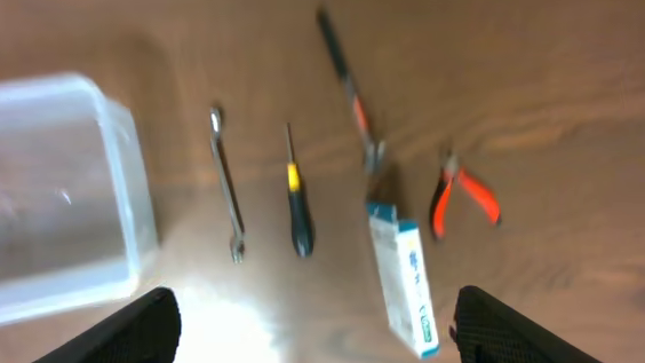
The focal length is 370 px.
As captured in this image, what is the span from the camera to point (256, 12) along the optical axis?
396 mm

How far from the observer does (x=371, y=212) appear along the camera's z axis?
1.353 ft

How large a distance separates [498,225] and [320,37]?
0.296 m

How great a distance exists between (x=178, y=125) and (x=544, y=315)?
1.578ft

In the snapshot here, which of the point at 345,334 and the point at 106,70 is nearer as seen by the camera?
the point at 106,70

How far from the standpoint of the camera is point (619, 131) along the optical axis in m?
0.453

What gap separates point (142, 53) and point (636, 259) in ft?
2.052

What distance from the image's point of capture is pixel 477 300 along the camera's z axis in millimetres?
85

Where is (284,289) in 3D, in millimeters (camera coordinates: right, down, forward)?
(-43, 120, 415)

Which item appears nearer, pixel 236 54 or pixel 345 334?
pixel 236 54

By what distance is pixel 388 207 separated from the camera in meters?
0.359

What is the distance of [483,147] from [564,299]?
21.3 cm

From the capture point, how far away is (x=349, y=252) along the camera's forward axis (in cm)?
42.1

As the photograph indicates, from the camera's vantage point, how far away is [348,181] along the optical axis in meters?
0.417

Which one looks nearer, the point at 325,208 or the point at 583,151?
the point at 325,208

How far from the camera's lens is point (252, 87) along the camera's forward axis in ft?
1.310

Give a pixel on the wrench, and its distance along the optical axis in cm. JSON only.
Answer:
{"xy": [225, 182], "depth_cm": 39.9}

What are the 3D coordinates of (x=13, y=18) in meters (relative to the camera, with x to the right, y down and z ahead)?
(-0.319, -0.167, 0.367)
